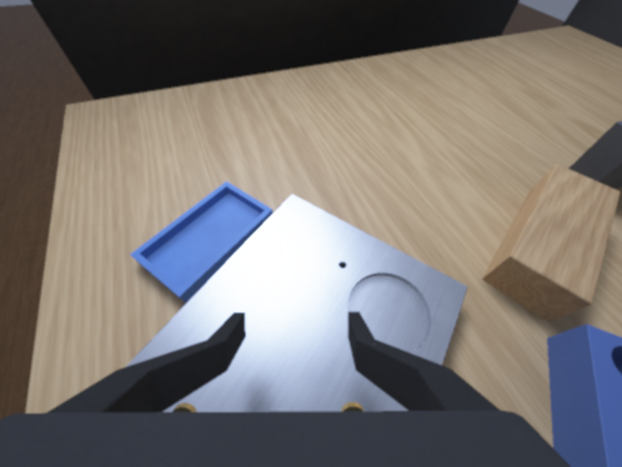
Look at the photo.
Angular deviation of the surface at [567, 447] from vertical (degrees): 0
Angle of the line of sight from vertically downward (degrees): 34
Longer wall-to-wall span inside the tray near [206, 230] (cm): 9
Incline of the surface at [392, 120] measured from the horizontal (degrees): 0
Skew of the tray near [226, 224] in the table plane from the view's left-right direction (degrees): 54
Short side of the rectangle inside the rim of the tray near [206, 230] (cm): 5
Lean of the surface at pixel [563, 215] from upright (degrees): 90
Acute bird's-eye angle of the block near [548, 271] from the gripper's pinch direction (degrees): 49
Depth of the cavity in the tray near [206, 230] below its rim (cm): 1
